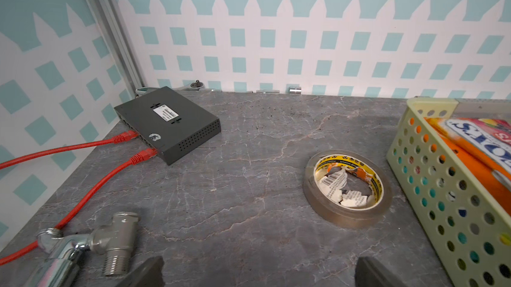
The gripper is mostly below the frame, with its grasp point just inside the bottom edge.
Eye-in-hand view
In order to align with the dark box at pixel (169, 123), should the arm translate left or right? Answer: Left.
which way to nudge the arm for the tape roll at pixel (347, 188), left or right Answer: Right.
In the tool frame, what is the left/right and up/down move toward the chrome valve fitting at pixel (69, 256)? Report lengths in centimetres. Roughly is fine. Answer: 17 centimetres to the left / 7 centimetres down.
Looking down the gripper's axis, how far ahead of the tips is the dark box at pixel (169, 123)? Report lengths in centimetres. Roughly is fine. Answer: 24 centimetres.
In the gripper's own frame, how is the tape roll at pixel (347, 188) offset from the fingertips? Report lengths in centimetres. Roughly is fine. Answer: 12 centimetres to the right / 6 centimetres down / 15 centimetres forward.
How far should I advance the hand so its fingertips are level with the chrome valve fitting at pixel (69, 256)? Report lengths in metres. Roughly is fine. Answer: 0.06 metres.
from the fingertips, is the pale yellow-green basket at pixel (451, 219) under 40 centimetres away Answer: Yep.
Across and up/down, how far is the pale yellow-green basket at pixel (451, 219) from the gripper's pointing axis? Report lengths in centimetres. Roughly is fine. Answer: 18 centimetres to the right / 5 centimetres down.
